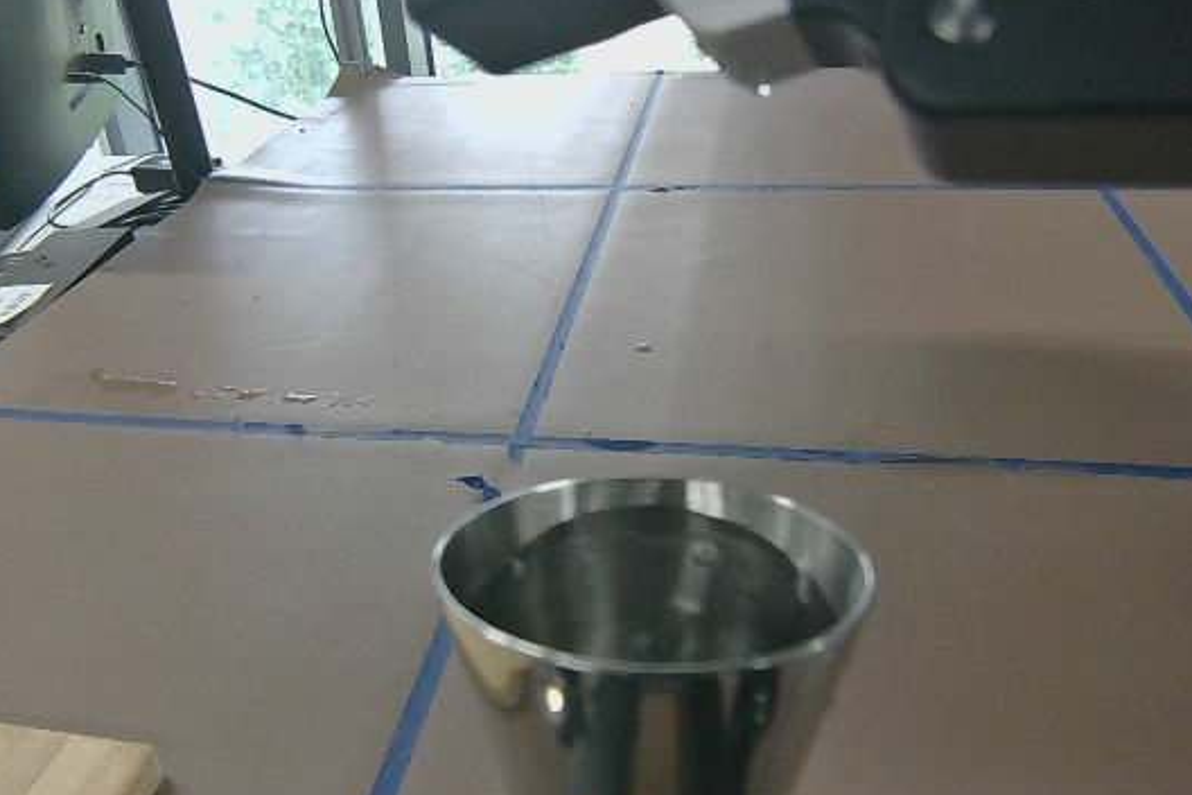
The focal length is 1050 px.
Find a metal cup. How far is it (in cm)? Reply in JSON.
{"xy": [653, 631], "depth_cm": 17.2}
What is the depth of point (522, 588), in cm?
16.3
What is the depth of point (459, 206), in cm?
91.8
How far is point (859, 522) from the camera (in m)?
0.506
